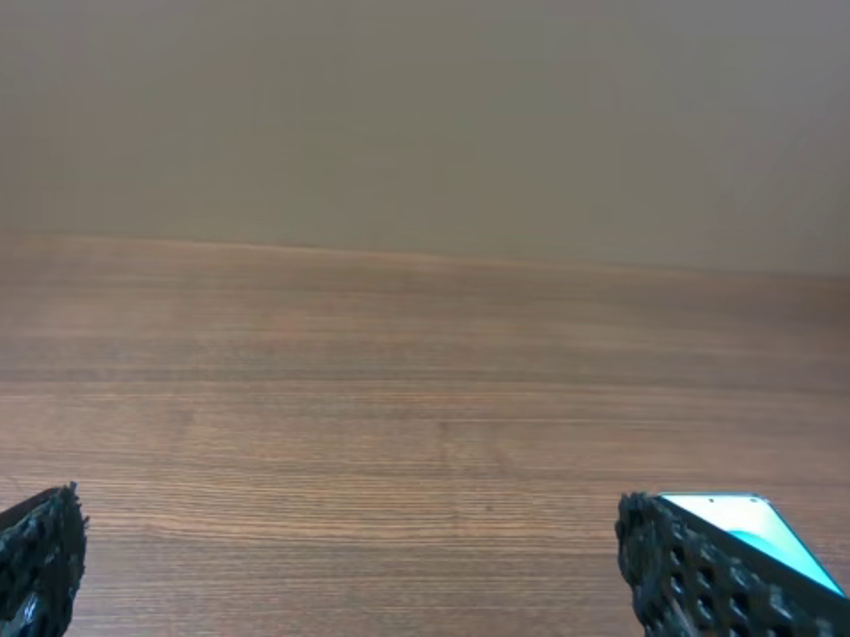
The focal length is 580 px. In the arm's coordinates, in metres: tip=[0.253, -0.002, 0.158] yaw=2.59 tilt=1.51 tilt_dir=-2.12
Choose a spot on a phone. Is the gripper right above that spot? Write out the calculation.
Phone: pixel (742, 514)
Where the gripper would land: below the image
Error right in the image ≈ 0.227 m
Error up in the image ≈ 0.161 m
Image right, in the arm's axes = (cos(yaw), sin(yaw)) = (cos(2.59), sin(2.59)) = (-0.852, 0.524)
Image up, in the arm's axes = (-sin(yaw), cos(yaw)) = (-0.524, -0.852)
Move = error right × image right + error up × image up = 0.227 × (-0.852, 0.524) + 0.161 × (-0.524, -0.852) = (-0.278, -0.018) m
Target = tip + move = (0.253, -0.002) + (-0.278, -0.018) = (-0.025, -0.020) m
Distance to move = √((-0.278)² + (-0.018)²) = 0.279 m
Lined up (within 0.02 m)? 0.279 ≥ 0.02, so no
